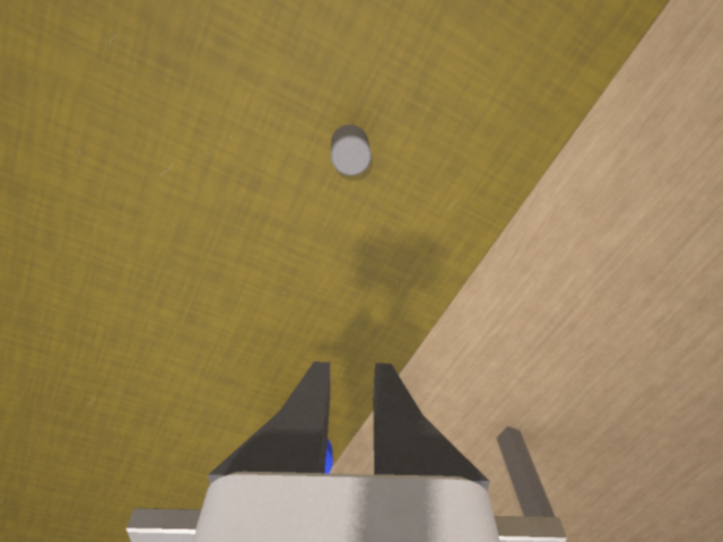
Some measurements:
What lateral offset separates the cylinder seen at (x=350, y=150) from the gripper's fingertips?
Left: 0.006 m

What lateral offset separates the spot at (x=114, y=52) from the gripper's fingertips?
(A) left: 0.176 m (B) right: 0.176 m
(A)

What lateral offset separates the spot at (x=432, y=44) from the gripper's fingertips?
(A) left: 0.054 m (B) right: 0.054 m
(B)

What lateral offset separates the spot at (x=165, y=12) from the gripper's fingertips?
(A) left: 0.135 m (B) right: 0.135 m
(A)

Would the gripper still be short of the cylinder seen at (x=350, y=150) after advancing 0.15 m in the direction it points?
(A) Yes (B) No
(A)

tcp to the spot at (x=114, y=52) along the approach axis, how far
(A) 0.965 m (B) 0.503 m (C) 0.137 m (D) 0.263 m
(D)

